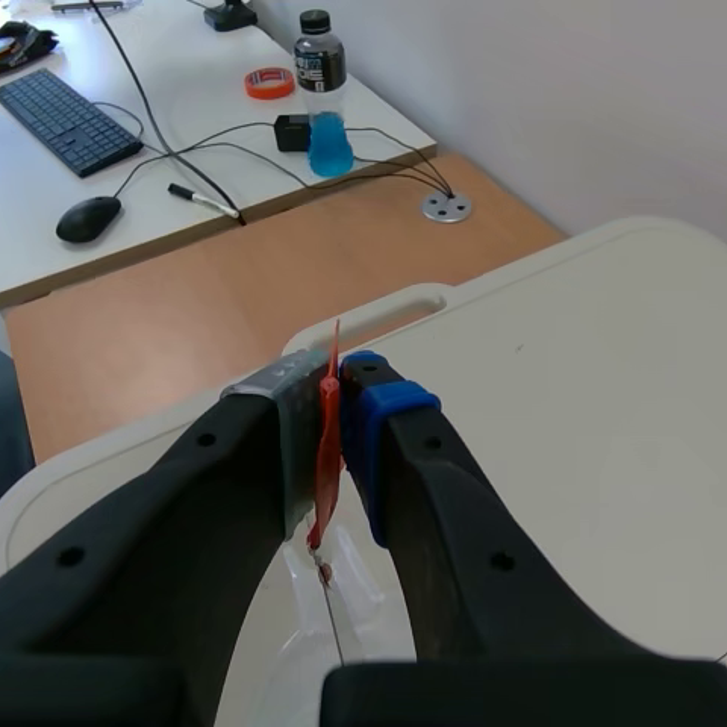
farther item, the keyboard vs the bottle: the keyboard
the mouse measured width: 6 cm
